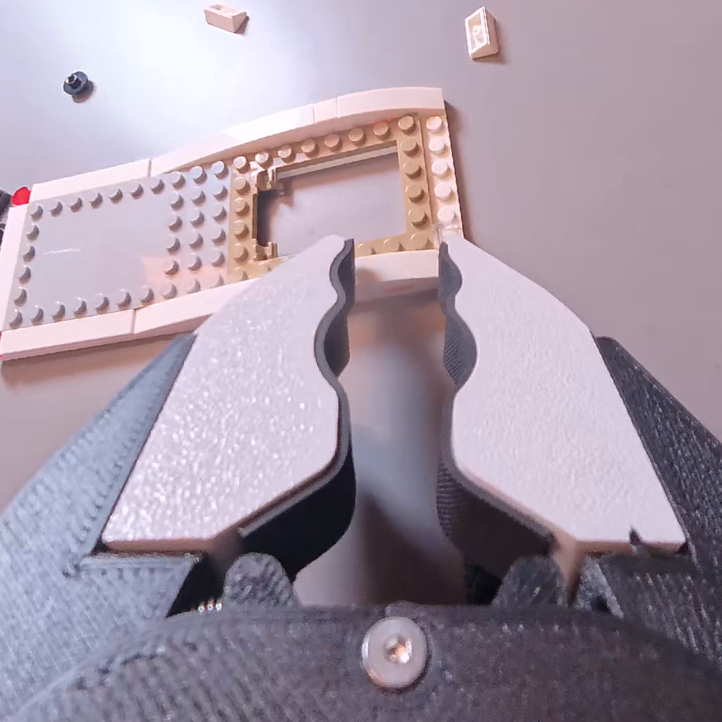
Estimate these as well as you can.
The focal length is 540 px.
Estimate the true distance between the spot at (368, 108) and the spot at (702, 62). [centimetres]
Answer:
about 9.9 cm
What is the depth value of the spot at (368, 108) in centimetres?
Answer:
about 15.9 cm
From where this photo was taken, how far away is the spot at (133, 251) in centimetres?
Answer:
about 18.1 cm
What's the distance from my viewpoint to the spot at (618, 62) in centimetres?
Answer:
about 14.7 cm
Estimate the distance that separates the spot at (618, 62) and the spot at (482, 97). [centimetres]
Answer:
about 4.2 cm
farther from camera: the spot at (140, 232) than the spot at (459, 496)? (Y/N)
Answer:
Y
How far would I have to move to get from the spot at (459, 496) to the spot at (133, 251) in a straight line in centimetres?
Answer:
about 14.8 cm
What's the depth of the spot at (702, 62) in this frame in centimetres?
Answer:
about 13.9 cm
